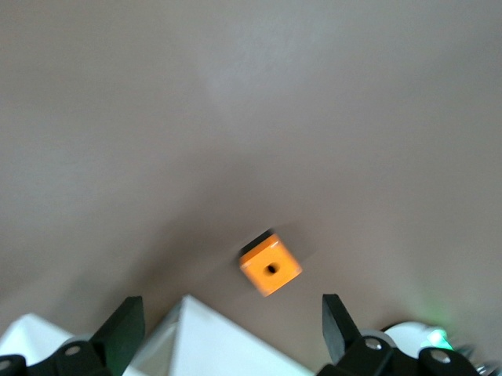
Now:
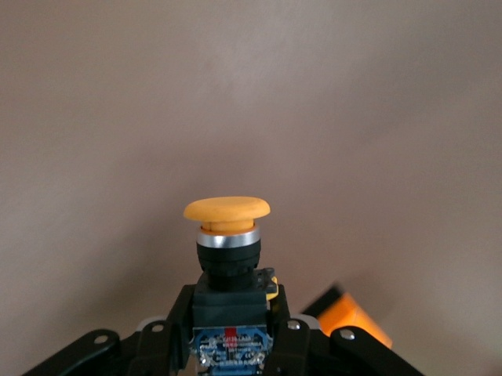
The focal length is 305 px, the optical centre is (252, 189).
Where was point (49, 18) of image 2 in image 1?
[92, 25]
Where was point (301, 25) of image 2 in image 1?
[255, 43]
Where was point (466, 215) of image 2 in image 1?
[370, 189]
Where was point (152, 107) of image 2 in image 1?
[152, 88]
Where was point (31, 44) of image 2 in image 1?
[79, 40]
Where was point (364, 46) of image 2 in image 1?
[298, 61]
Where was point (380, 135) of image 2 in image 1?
[307, 123]
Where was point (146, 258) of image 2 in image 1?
[138, 191]
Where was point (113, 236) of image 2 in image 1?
[118, 173]
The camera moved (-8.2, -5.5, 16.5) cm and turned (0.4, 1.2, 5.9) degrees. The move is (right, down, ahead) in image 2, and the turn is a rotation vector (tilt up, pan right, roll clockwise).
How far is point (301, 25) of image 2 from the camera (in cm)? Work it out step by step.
Same point in image 1: (255, 43)
Lens distortion: small
With the camera's turn undone = (255, 43) rotated by (-0.4, -1.2, -5.9) degrees = (234, 46)
Disparity in x = 234 - 301 = -67 px
Pixels from centre = 234 - 252 = -18 px
Depth = (focal length · move right - pixels from centre · move ahead) / disparity = (305 · (-8.2) - (-18) · 16.5) / (-67) = (-2501 - (-297)) / (-67) = -2204 / (-67) = 32.9 cm
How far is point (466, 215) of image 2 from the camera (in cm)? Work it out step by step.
Same point in image 1: (370, 189)
Lens distortion: small
With the camera's turn undone = (370, 189) rotated by (-0.4, -1.2, -5.9) degrees = (362, 179)
Disparity in x = 362 - 466 = -104 px
Pixels from centre = 362 - 252 = 110 px
Depth = (focal length · move right - pixels from centre · move ahead) / disparity = (305 · (-8.2) - 110 · 16.5) / (-104) = (-2501 - 1815) / (-104) = -4316 / (-104) = 41.5 cm
